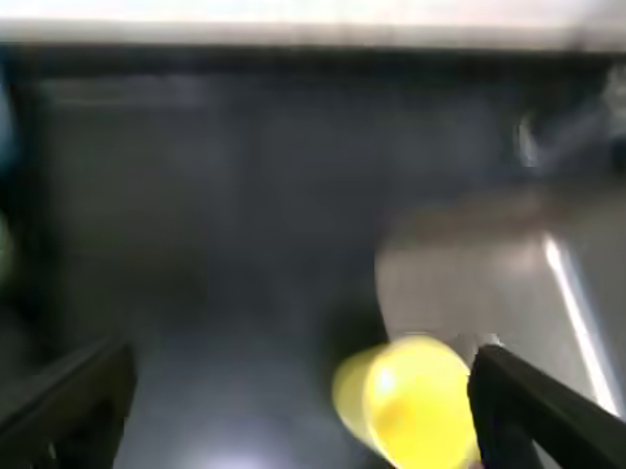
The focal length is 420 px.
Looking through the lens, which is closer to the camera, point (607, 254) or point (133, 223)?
point (133, 223)

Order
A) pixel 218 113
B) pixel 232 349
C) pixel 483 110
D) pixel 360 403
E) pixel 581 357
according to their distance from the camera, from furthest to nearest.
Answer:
1. pixel 483 110
2. pixel 581 357
3. pixel 218 113
4. pixel 232 349
5. pixel 360 403

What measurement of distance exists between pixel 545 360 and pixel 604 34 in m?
0.374

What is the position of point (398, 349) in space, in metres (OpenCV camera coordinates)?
(0.053, 0.072, 0.268)

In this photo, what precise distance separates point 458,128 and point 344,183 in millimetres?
162

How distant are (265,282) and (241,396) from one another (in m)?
0.086

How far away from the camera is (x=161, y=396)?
279mm

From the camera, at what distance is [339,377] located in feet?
1.023

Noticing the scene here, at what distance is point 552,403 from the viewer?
0.067 meters

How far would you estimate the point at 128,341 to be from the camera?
0.282 meters

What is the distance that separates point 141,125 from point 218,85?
7.9 cm

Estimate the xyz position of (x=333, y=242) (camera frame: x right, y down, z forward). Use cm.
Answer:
(1.7, 0.7, 36.4)

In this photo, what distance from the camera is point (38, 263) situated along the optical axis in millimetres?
276

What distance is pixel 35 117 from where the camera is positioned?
30.6cm

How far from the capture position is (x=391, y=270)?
0.377 metres

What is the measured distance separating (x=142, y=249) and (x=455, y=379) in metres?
0.232

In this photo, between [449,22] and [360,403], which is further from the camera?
[449,22]

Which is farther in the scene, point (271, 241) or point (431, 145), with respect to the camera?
point (431, 145)

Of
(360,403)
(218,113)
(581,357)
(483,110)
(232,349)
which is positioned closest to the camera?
(360,403)

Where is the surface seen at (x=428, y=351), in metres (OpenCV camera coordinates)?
(0.072, 0.074, 0.272)

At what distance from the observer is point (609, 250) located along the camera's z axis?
1.566 ft

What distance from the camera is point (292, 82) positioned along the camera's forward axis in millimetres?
399

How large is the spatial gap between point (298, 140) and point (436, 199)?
0.148m
